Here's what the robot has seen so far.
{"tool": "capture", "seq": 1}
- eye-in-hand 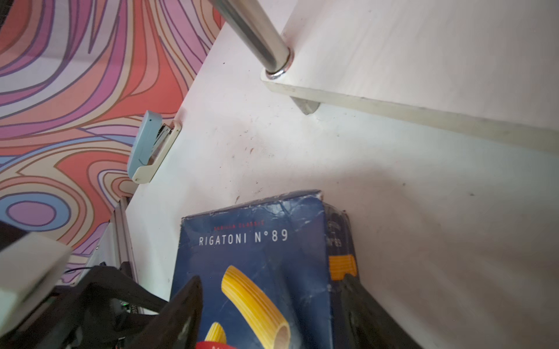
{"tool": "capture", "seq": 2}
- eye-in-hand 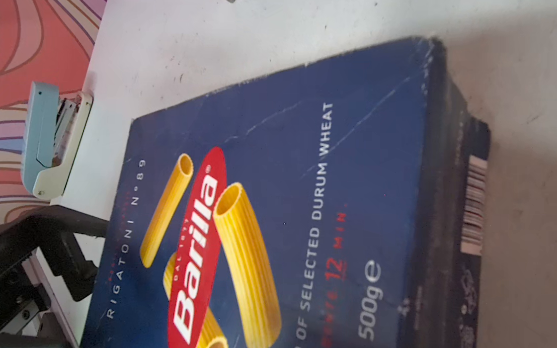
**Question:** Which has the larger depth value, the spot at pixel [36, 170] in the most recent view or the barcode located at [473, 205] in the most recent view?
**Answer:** The spot at pixel [36, 170] in the most recent view

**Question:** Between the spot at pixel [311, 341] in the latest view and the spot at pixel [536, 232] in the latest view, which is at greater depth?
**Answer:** The spot at pixel [536, 232] in the latest view

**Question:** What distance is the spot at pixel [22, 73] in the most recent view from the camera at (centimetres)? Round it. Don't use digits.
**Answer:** Fifty-seven centimetres

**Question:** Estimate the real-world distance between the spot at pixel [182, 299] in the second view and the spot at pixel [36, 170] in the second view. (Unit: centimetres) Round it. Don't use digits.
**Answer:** Forty-seven centimetres

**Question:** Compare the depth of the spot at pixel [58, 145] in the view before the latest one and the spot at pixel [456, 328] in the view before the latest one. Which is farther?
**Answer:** The spot at pixel [58, 145] in the view before the latest one

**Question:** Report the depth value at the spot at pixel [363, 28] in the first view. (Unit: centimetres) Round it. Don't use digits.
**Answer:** Thirteen centimetres

